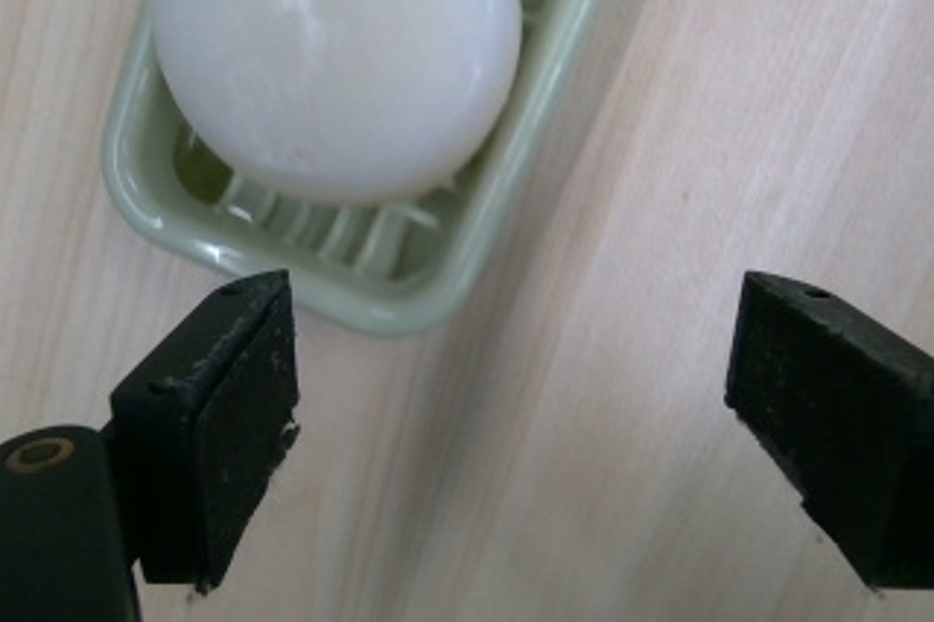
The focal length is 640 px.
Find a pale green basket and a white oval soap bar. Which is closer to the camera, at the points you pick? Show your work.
Pale green basket: pixel (383, 264), depth ≈ 14.5 cm
White oval soap bar: pixel (337, 24), depth ≈ 10.7 cm
Depths: 10.7 < 14.5
Answer: white oval soap bar
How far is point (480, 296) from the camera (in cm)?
16.6
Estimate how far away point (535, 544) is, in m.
0.177
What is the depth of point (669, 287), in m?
0.163
